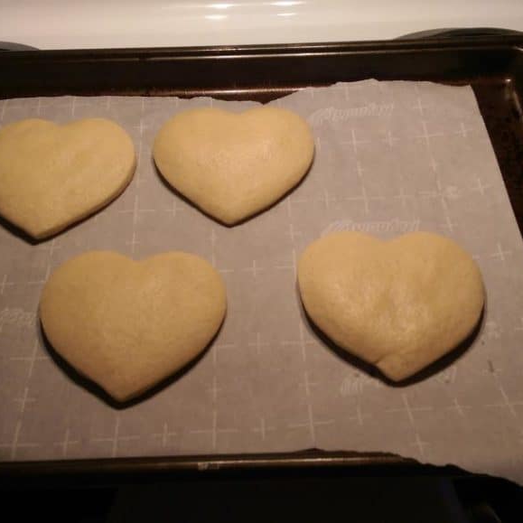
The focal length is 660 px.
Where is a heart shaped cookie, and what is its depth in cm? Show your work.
Location: (392, 296)
Opposite edges: (298, 277), (480, 312)
Span in the image = sqrt((480 - 298)^2 + (312 - 277)^2) = 185 px
Actual span ≈ 10.7 cm
Distance from the camera = focal length * actual span / span in the image = 660 * 10.7 / 185 = 38.2 cm
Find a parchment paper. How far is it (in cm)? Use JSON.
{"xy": [266, 336], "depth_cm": 37.7}
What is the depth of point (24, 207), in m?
0.41
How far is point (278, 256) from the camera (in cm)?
40.5
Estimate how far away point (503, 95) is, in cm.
47.3
